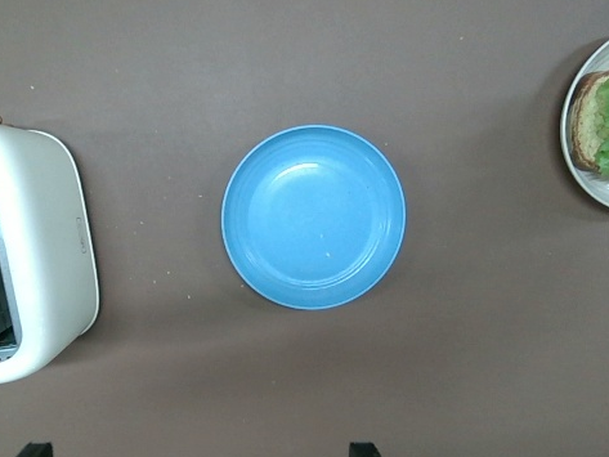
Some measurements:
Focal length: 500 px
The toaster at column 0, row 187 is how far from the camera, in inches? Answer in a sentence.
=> From where the picture was taken, the toaster at column 0, row 187 is about 15.6 inches away.
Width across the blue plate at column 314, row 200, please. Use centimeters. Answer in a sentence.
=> The blue plate at column 314, row 200 is approximately 19.9 centimeters in width.
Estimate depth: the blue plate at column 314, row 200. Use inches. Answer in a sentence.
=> In camera coordinates, the blue plate at column 314, row 200 has a depth of 21.7 inches.
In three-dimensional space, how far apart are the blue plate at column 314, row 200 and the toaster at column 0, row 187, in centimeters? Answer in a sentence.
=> The 3D distance between the blue plate at column 314, row 200 and the toaster at column 0, row 187 comes to 31.6 centimeters.
